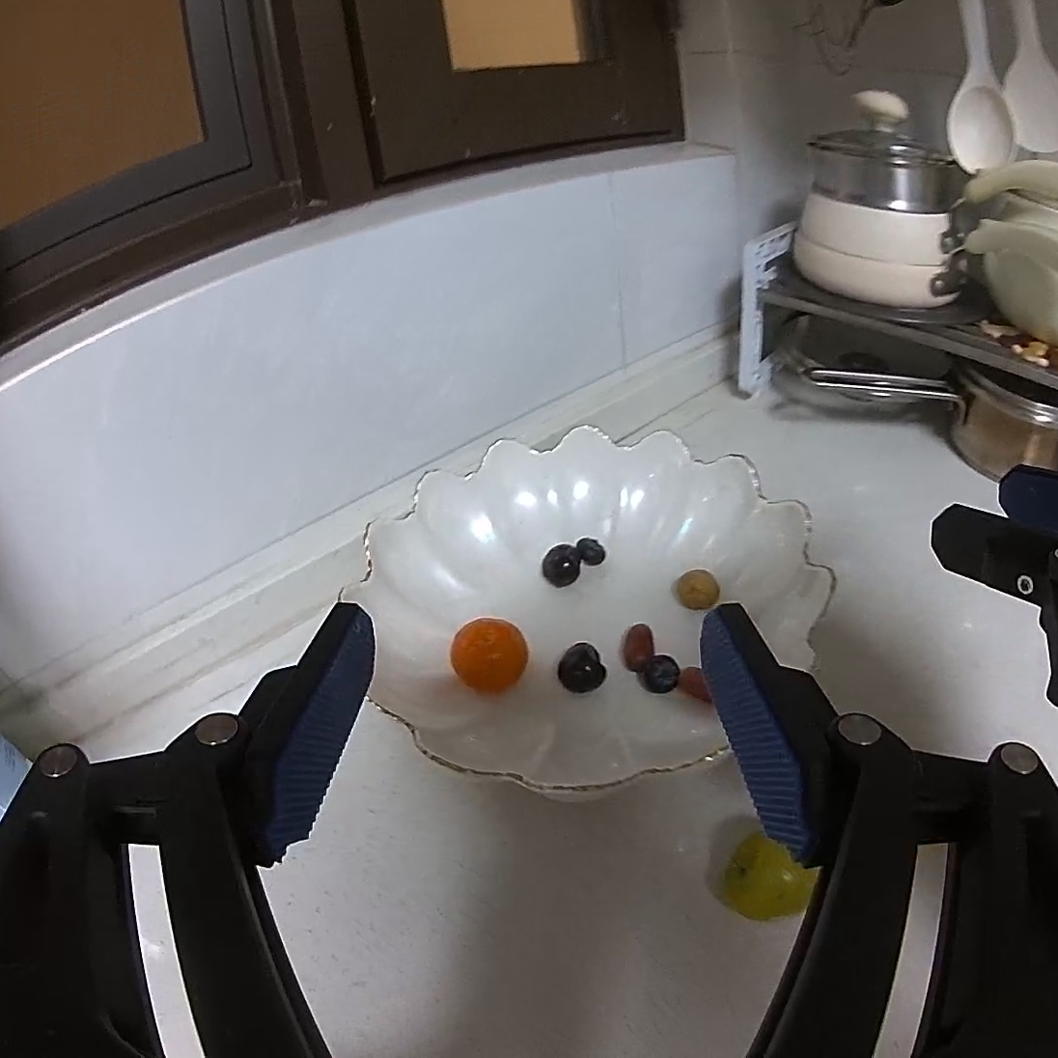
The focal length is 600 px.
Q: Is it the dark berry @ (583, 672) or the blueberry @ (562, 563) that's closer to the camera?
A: dark berry
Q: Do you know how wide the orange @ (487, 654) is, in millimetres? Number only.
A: 44
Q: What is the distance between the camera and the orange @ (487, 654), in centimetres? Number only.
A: 31.7
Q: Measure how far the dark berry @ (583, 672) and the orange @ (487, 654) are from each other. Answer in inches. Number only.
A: 2.1
